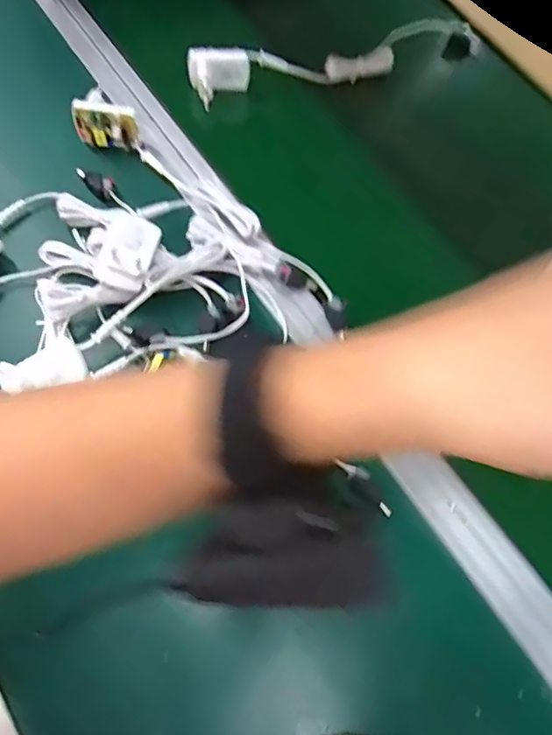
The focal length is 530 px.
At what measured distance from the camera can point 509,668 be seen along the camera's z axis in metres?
0.358

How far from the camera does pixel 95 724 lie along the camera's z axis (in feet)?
1.130

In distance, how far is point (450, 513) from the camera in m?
0.401

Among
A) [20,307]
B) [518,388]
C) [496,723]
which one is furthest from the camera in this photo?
[20,307]

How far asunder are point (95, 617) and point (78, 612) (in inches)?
0.49

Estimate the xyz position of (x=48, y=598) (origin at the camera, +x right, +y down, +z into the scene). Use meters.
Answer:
(-0.152, 0.155, 0.353)

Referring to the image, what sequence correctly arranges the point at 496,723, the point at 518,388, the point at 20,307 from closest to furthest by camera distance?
the point at 518,388, the point at 496,723, the point at 20,307

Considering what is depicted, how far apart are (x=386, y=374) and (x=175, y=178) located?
0.402m

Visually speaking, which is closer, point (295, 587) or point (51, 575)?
point (295, 587)

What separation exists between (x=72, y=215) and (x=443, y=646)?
1.469ft

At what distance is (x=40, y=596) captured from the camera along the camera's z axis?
1.152ft

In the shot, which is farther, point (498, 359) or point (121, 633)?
point (121, 633)

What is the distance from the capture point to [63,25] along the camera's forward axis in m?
0.574

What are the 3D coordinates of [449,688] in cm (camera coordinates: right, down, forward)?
(11.7, 21.7, 35.7)

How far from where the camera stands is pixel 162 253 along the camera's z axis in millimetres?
439

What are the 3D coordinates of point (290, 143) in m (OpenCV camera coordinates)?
(0.017, -0.268, 0.631)

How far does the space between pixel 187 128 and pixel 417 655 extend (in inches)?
21.77

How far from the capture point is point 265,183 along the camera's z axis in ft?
2.117

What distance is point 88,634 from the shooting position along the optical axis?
360mm

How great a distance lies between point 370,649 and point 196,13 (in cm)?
82.4

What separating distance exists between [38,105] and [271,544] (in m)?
0.616

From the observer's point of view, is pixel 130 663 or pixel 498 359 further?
pixel 130 663

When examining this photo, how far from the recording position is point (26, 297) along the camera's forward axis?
1.511 ft
